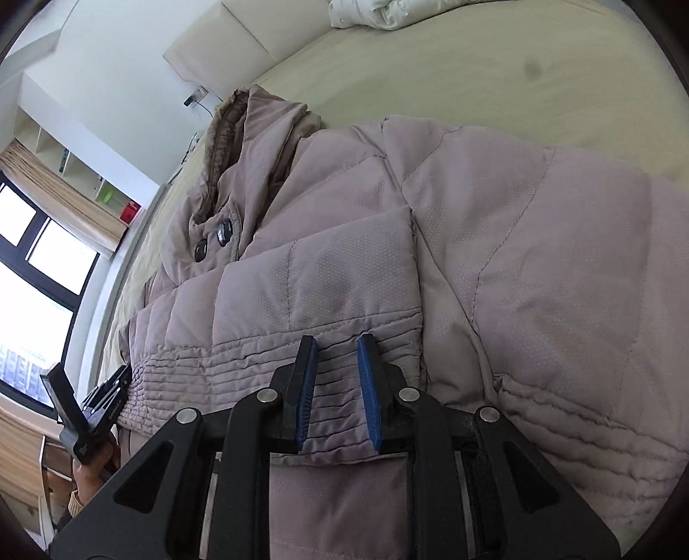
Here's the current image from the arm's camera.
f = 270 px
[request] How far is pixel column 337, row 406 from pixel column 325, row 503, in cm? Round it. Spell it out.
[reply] Six centimetres
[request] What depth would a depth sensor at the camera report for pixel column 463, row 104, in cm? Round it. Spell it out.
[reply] Twenty-three centimetres
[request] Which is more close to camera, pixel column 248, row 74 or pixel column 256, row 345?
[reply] Pixel column 256, row 345
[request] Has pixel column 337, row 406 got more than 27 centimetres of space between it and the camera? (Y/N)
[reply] N
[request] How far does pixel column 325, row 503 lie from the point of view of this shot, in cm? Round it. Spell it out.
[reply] Eleven centimetres
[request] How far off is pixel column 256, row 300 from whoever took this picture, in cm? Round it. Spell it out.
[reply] Sixteen centimetres
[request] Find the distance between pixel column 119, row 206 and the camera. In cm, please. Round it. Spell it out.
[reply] One hundred sixty-one centimetres
